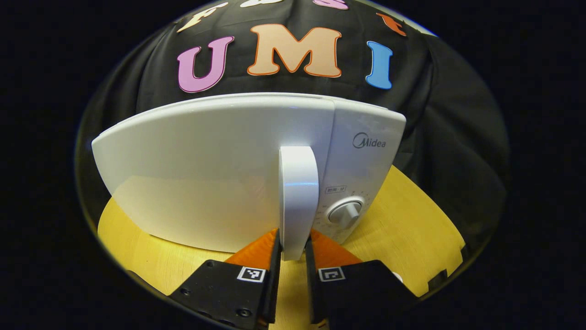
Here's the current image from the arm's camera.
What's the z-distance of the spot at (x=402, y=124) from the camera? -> 91 millimeters
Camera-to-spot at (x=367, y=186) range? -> 122 millimeters
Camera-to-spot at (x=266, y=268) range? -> 73 millimeters
